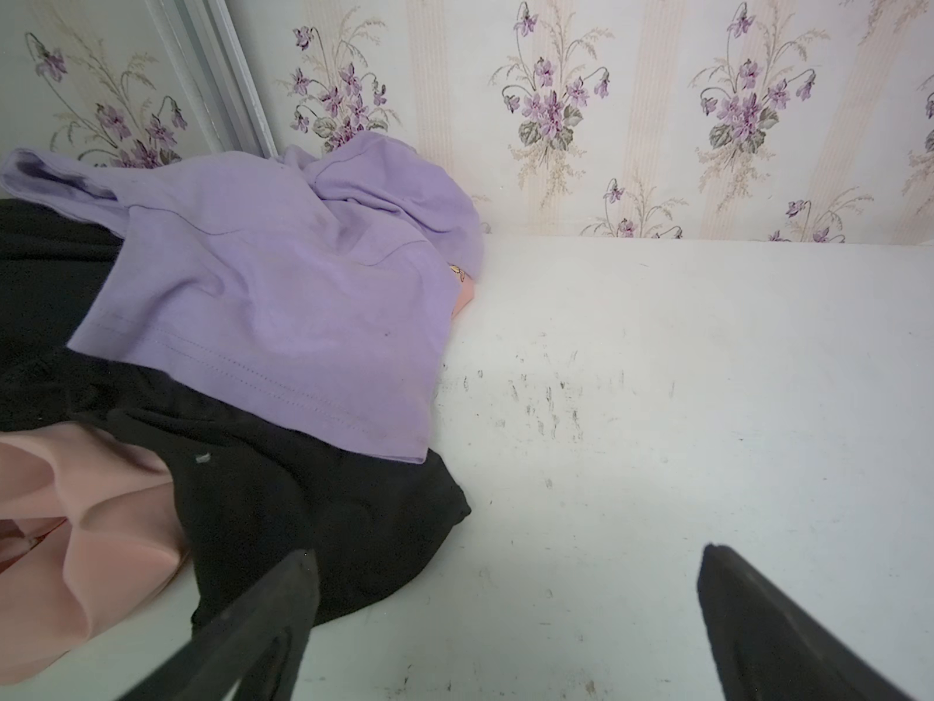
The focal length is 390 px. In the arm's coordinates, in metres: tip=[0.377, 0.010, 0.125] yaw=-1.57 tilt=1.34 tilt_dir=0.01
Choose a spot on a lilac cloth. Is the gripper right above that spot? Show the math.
Lilac cloth: pixel (279, 290)
Going straight down, the gripper lands at: (518, 697)
Offset right in the image ≈ -0.142 m
Offset up in the image ≈ 0.171 m
Image right, in the arm's axes = (cos(yaw), sin(yaw)) = (cos(-1.57), sin(-1.57)) = (0.001, -1.000)
Image up, in the arm's axes = (-sin(yaw), cos(yaw)) = (1.000, 0.001)
Move = offset right × image right + offset up × image up = -0.142 × (0.001, -1.000) + 0.171 × (1.000, 0.001) = (0.171, 0.142) m
Goal = tip + move = (0.377, 0.010) + (0.171, 0.142) = (0.548, 0.152) m
Distance to move = √(0.171² + 0.142²) = 0.222 m
Lined up (within 0.02 m)? 0.222 ≥ 0.02, so no
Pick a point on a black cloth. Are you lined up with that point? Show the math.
Black cloth: pixel (275, 492)
Going straight down, the gripper lands at: (518, 697)
Offset right in the image ≈ -0.113 m
Offset up in the image ≈ 0.064 m
Image right, in the arm's axes = (cos(yaw), sin(yaw)) = (cos(-1.57), sin(-1.57)) = (0.001, -1.000)
Image up, in the arm's axes = (-sin(yaw), cos(yaw)) = (1.000, 0.001)
Move = offset right × image right + offset up × image up = -0.113 × (0.001, -1.000) + 0.064 × (1.000, 0.001) = (0.064, 0.113) m
Goal = tip + move = (0.377, 0.010) + (0.064, 0.113) = (0.441, 0.123) m
Distance to move = √(0.064² + 0.113²) = 0.130 m
Lined up (within 0.02 m)? 0.130 ≥ 0.02, so no
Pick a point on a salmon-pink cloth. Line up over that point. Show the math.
Salmon-pink cloth: pixel (77, 563)
Going straight down, the gripper lands at: (518, 697)
Offset right in the image ≈ -0.180 m
Offset up in the image ≈ 0.033 m
Image right, in the arm's axes = (cos(yaw), sin(yaw)) = (cos(-1.57), sin(-1.57)) = (0.001, -1.000)
Image up, in the arm's axes = (-sin(yaw), cos(yaw)) = (1.000, 0.001)
Move = offset right × image right + offset up × image up = -0.180 × (0.001, -1.000) + 0.033 × (1.000, 0.001) = (0.033, 0.180) m
Goal = tip + move = (0.377, 0.010) + (0.033, 0.180) = (0.410, 0.190) m
Distance to move = √(0.033² + 0.180²) = 0.183 m
Lined up before the move (within 0.02 m)? 0.183 ≥ 0.02, so no
